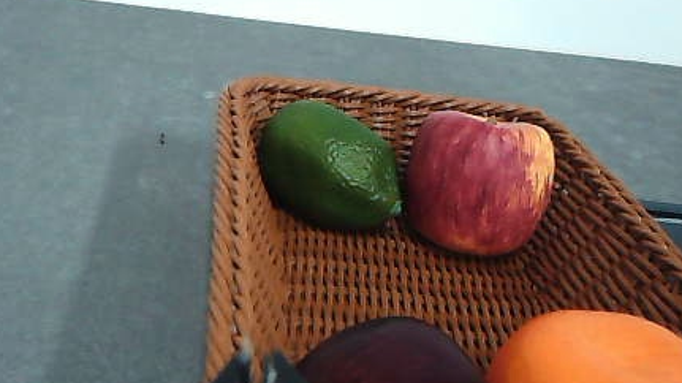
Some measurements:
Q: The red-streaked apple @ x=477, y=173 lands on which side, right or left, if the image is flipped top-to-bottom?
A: Right
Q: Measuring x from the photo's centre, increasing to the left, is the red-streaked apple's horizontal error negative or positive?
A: Negative
